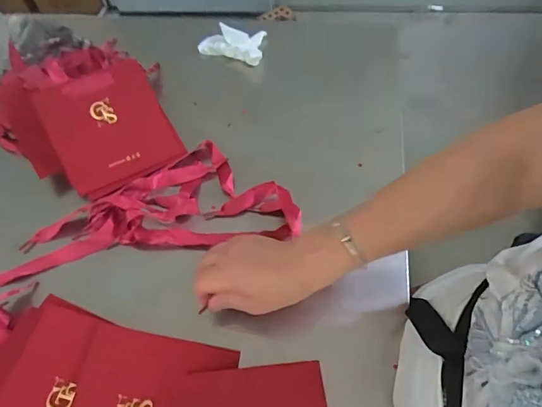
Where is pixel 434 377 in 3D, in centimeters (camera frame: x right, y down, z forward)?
(12.5, 13.4, 31.4)

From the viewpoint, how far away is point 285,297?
1.261ft

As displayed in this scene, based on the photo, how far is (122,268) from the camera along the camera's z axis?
0.524 m

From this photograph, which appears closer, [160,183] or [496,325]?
[496,325]

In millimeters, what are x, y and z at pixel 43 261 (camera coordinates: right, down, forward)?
(-271, 69, 489)

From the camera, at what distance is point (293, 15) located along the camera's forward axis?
6.690 ft

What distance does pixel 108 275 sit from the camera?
1.700 ft

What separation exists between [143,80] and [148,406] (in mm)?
404

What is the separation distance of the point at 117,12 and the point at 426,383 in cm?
230.5

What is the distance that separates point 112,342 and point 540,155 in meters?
0.390

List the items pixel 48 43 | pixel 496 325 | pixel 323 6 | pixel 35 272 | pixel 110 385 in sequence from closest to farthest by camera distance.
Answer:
pixel 496 325 < pixel 110 385 < pixel 35 272 < pixel 48 43 < pixel 323 6

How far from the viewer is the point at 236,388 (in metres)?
0.389

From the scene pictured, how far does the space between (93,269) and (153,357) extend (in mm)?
177

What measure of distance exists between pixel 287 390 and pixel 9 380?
26.1 cm

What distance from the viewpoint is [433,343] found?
1.093 ft

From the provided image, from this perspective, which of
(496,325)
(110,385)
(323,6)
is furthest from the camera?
(323,6)

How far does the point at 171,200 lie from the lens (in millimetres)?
523

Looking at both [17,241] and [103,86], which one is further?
[17,241]

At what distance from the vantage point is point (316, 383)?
0.396 m

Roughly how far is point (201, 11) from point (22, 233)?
6.088 feet

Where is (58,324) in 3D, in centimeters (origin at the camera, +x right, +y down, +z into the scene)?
(-20.2, 11.5, 39.0)

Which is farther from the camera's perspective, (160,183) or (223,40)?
(223,40)

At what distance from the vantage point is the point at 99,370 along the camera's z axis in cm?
37.6
